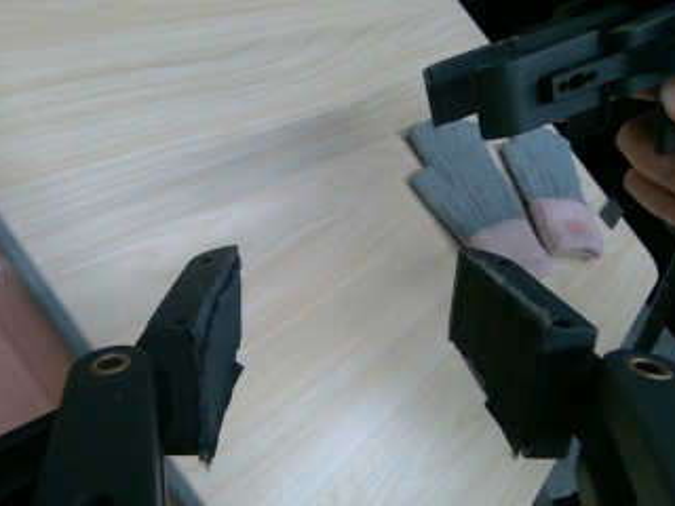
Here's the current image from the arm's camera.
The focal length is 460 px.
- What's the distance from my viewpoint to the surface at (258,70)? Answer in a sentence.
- The surface at (258,70) is at a depth of 328 millimetres.
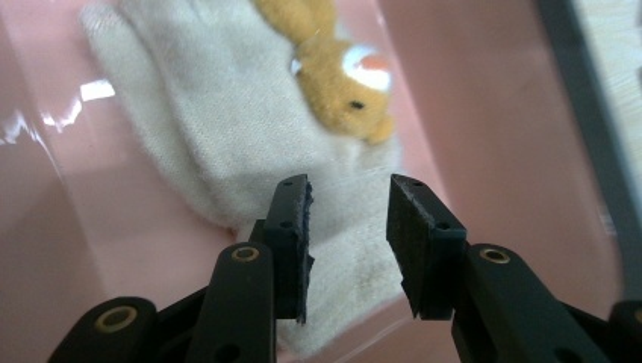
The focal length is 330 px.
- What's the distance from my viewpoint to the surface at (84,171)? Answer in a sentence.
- The surface at (84,171) is at a depth of 128 millimetres.
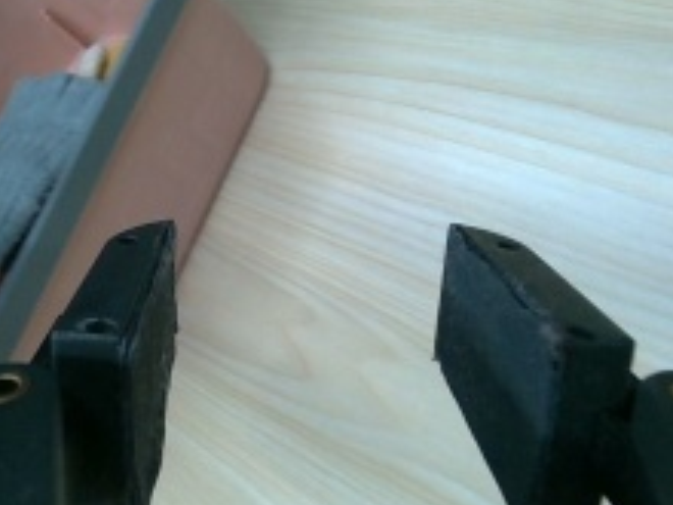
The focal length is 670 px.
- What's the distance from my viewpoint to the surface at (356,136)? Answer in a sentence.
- The surface at (356,136) is at a depth of 298 millimetres.
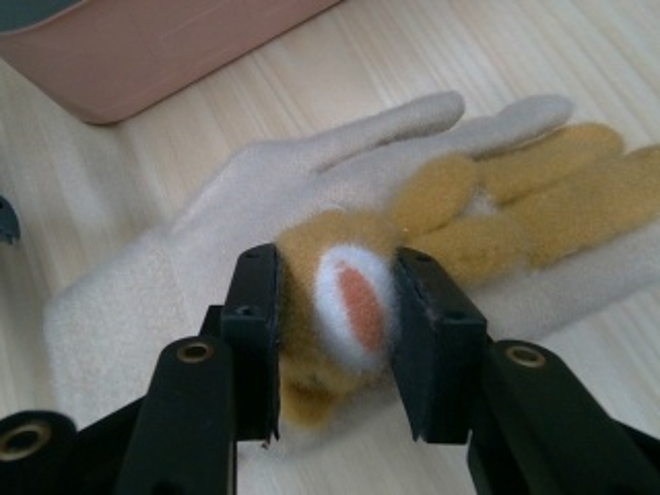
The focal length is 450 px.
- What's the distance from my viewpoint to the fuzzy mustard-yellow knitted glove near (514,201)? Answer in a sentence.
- The fuzzy mustard-yellow knitted glove near (514,201) is at a depth of 118 millimetres.
